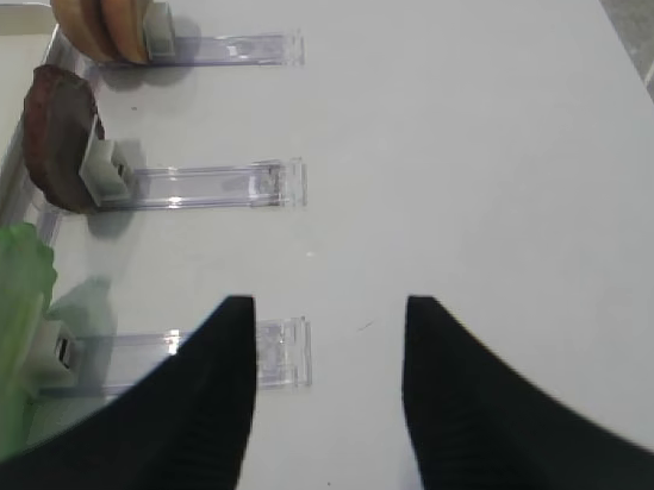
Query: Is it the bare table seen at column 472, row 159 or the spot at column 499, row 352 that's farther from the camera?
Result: bare table seen at column 472, row 159
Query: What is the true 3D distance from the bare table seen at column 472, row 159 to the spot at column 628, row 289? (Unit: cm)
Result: 11.8
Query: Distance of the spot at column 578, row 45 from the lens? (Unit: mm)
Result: 446
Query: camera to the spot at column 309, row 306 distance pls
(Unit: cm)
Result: 30.9
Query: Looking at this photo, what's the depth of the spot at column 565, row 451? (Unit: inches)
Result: 2.6
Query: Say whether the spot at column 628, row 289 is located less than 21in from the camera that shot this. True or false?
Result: True
